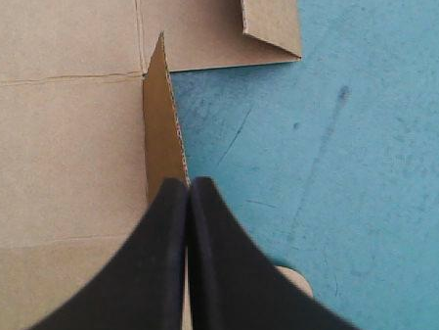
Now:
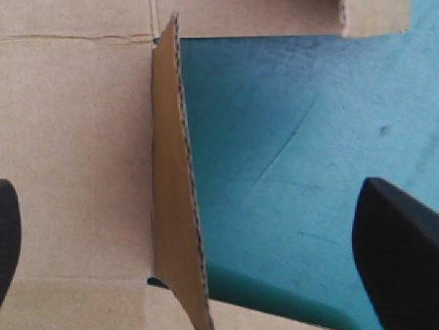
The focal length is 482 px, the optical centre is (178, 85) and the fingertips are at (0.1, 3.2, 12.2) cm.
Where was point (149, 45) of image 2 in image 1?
[140, 78]
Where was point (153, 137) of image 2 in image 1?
[145, 135]
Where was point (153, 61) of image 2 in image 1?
[144, 86]
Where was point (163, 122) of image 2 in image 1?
[153, 111]
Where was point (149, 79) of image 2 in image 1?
[140, 100]
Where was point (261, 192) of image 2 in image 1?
[220, 174]
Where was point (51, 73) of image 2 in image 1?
[74, 100]
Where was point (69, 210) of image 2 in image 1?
[88, 190]
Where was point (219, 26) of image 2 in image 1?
[185, 63]
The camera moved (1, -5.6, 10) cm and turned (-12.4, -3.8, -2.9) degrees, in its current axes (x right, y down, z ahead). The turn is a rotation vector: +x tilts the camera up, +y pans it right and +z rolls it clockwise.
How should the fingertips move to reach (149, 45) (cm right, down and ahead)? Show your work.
Same point in image 1: (140, 78)
Lens distortion: small
With the camera's turn undone = (140, 78) rotated by (12.4, 3.8, 2.9) degrees = (175, -29)
Disparity in y = -29 − 45 = -74 px
Pixels from centre = -29 − 85 = -114 px
Depth = (focal length × move down − pixels from centre × move ahead) / disparity = (482 × (-5.6) − (-114) × 10) / (-74) = (-2699.2 − (-1140)) / (-74) = -1559.2 / (-74) = 21.1 cm
Right of the camera = (x − centre x) × depth / focal length = (149 − 178) × 21.1 / 482 = -1.3 cm
Down from the camera = (y − centre y) × depth / focal length = (45 − 85) × 21.1 / 482 = -1.8 cm
Offset = (right, down, depth) − fingertips = (-1.3, -1.8, 21.1) − (0.1, 3.2, 12.2) = (-1.4, -5.0, 8.9) cm
Between the fingers? no
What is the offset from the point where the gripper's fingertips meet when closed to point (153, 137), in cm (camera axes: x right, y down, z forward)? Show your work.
Same point in image 1: (145, 135)
Lens distortion: small
With the camera's turn undone = (145, 135) rotated by (12.4, 3.8, 2.9) degrees = (177, 29)
Disparity in y = 29 − 137 = -108 px
Pixels from centre = 29 − 85 = -56 px
Depth = (focal length × move down − pixels from centre × move ahead) / disparity = (482 × (-5.6) − (-56) × 10) / (-108) = (-2699.2 − (-560)) / (-108) = -2139.2 / (-108) = 19.8 cm
Right of the camera = (x − centre x) × depth / focal length = (153 − 178) × 19.8 / 482 = -1.0 cm
Down from the camera = (y − centre y) × depth / focal length = (137 − 85) × 19.8 / 482 = 2.1 cm
Offset = (right, down, depth) − fingertips = (-1.0, 2.1, 19.8) − (0.1, 3.2, 12.2) = (-1.1, -1.1, 7.6) cm
Between the fingers? no
